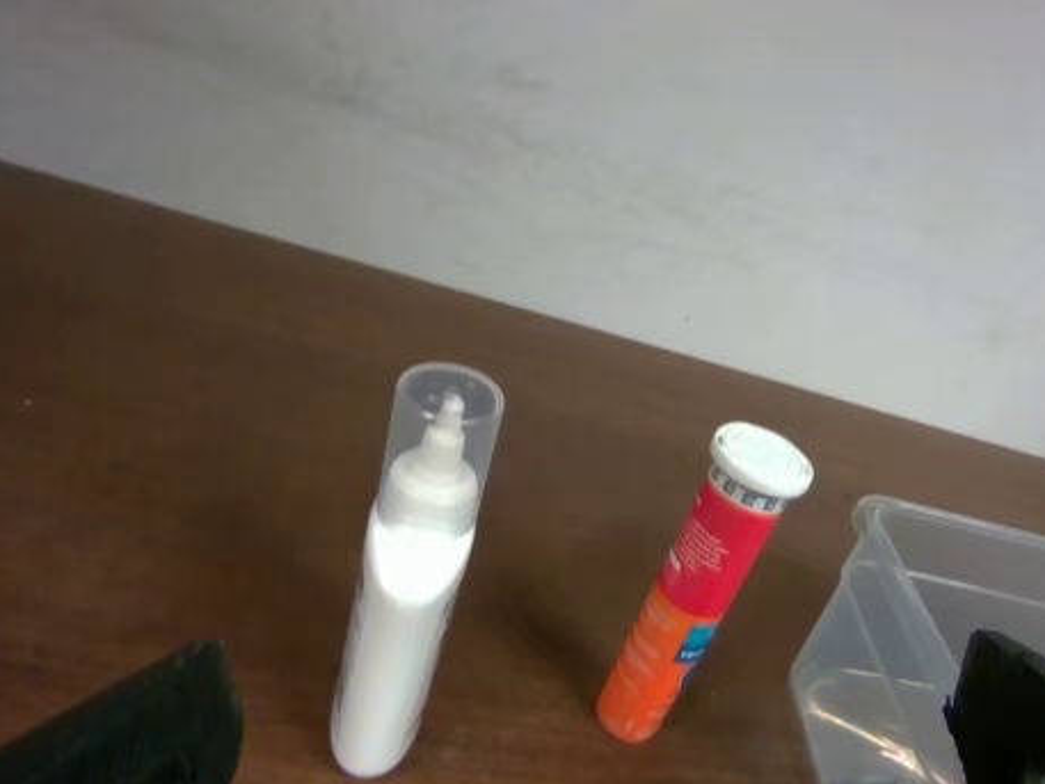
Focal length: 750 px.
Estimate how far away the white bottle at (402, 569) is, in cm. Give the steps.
Actual span ≈ 2.6 cm
Opposite edges: (364, 561), (458, 581)
Span in pixels = √((458 − 364)² + (581 − 561)²) = 96 px
Distance from the camera = focal length × actual span / span in pixels = 750 × 2.6 / 96 = 20.3 cm
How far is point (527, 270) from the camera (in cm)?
60.6
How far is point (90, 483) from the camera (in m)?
0.318
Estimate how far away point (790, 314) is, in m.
0.635
